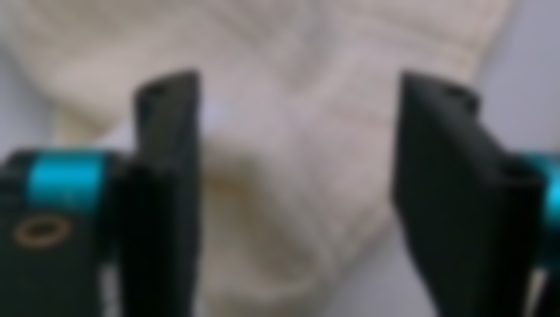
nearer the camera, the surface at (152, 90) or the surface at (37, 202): the surface at (37, 202)
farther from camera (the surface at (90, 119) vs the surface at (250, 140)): the surface at (90, 119)
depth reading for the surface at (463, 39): 7.6 inches
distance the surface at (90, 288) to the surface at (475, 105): 2.5 inches
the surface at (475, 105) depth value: 3.9 inches
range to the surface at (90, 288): 2.4 inches
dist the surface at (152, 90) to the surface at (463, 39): 4.8 inches
